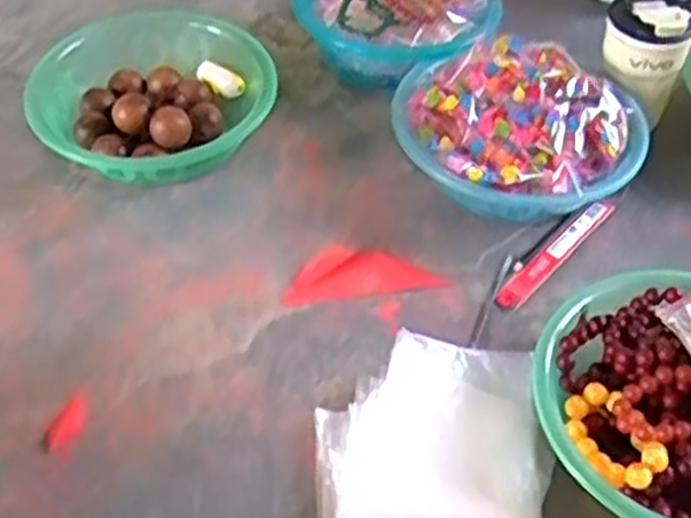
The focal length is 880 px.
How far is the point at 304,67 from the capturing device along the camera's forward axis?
40.59 inches

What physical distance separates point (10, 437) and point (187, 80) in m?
0.425

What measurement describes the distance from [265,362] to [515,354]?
20.7cm

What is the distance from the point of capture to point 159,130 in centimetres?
87.2

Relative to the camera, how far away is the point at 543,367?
663 mm

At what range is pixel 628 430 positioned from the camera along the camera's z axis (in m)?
0.632

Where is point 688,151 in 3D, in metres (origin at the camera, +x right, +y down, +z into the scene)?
(0.365, -0.114, 0.935)

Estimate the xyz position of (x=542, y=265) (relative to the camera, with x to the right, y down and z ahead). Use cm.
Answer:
(18.2, 0.6, 81.3)

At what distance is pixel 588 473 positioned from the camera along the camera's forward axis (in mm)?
609

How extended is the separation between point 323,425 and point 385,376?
0.207 ft

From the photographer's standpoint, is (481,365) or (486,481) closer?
(486,481)

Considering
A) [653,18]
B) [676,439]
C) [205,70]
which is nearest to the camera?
[676,439]

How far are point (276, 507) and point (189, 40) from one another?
55.7cm

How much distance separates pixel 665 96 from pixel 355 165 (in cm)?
33.6

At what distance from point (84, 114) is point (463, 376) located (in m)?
0.486

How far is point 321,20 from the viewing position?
947mm

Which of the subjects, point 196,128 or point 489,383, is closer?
point 489,383

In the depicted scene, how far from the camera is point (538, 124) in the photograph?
0.804 m

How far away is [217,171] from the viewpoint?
0.904m

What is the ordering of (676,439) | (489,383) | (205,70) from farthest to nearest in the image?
(205,70)
(489,383)
(676,439)

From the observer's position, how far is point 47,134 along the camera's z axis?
851 millimetres

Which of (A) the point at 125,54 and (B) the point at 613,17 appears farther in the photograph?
(A) the point at 125,54

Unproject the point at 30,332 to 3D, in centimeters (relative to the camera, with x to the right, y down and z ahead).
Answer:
(-26.9, 6.3, 76.4)
